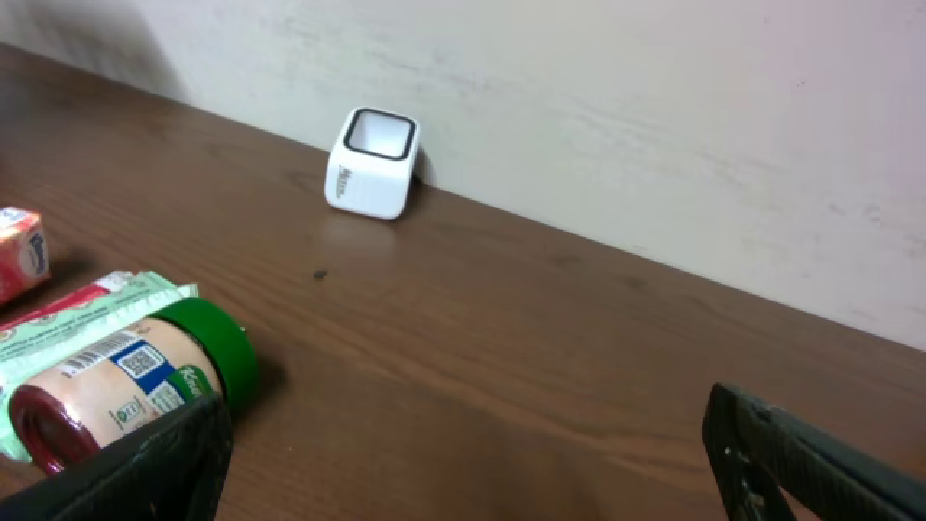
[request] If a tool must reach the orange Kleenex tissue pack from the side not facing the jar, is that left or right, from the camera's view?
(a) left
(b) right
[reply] (a) left
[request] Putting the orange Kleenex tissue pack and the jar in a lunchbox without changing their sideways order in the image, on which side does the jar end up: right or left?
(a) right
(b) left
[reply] (a) right
